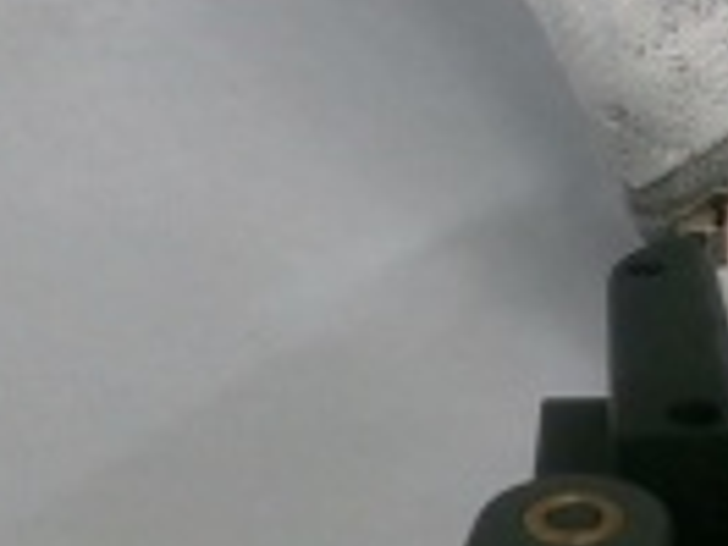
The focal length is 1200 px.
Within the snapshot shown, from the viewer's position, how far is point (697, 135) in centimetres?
11.2

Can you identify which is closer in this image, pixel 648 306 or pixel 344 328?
pixel 648 306

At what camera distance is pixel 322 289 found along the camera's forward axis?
134mm

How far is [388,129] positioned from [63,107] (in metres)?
0.03

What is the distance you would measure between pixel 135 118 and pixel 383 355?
0.04 metres

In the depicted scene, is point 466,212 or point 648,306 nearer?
point 648,306

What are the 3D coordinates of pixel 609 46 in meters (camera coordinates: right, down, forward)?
(0.023, -0.022, 0.114)

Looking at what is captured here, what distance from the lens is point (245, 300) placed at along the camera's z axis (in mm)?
133

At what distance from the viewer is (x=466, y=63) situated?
144mm

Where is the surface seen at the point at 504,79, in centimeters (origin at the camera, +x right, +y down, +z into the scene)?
(1.7, -2.3, 14.4)

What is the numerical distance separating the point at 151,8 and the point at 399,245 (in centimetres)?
3.8

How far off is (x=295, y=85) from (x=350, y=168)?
0.038ft

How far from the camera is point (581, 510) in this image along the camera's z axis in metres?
0.08

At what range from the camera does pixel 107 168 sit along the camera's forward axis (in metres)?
0.14

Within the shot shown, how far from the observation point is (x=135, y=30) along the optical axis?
144 mm

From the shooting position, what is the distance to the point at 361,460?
0.417 ft

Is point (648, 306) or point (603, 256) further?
point (603, 256)

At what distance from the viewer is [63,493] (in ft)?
0.41

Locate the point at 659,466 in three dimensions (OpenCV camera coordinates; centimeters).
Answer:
(2.1, 1.3, 8.2)
